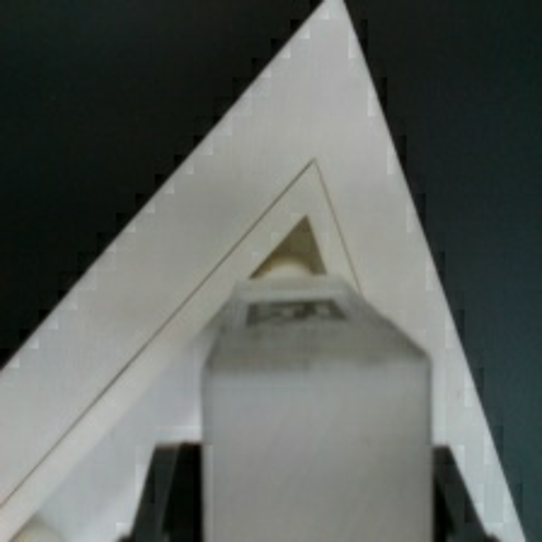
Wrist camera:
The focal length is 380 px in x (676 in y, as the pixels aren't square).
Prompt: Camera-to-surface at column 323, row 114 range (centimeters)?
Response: approx. 11.0 centimeters

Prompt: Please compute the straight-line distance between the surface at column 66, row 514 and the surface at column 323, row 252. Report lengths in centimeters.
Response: approx. 11.6 centimeters

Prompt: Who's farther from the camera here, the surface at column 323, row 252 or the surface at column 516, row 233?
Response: the surface at column 516, row 233

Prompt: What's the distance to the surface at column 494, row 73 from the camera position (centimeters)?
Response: approx. 13.5 centimeters

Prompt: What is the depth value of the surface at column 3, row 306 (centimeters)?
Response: approx. 14.7 centimeters

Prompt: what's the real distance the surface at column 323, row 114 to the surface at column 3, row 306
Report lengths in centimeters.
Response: approx. 12.8 centimeters

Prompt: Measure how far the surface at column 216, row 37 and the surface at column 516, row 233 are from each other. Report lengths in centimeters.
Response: approx. 11.5 centimeters

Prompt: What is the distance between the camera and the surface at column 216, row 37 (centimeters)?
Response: approx. 13.8 centimeters

